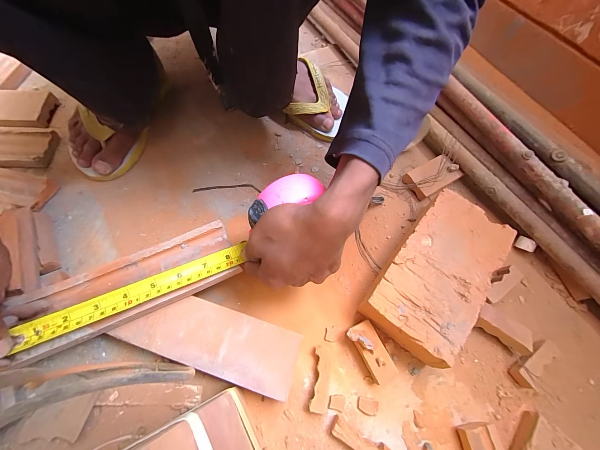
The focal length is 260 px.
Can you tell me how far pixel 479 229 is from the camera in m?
0.312

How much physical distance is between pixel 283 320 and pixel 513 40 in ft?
2.008

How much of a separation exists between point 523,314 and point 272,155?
1.297 feet

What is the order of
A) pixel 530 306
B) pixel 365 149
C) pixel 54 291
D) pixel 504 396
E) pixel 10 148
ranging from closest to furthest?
pixel 365 149 < pixel 54 291 < pixel 504 396 < pixel 530 306 < pixel 10 148

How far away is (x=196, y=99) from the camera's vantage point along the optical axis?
449 millimetres

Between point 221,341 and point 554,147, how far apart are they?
0.491 metres

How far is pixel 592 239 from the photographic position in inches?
11.88

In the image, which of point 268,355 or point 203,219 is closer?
point 268,355

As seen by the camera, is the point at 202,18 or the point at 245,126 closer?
the point at 202,18

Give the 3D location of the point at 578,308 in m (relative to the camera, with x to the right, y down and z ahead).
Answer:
(0.357, 0.107, 0.331)

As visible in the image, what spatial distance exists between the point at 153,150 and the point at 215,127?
10.1cm

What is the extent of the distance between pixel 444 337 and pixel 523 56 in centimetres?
52.1

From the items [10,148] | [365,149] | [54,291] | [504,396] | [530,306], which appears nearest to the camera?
[365,149]

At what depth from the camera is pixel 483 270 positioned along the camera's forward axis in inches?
11.50

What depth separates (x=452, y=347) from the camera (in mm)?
253

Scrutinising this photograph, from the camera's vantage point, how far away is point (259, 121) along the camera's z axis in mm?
424

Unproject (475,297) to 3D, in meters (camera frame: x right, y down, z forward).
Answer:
(0.190, 0.078, 0.279)

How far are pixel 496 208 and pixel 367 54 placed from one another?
300 millimetres

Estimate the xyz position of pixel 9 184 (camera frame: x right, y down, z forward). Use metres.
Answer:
(-0.375, -0.052, 0.332)

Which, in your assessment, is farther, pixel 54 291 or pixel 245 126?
pixel 245 126

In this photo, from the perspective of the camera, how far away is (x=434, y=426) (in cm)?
27.0

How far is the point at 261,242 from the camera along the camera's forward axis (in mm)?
207

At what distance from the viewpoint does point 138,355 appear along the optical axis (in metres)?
0.283
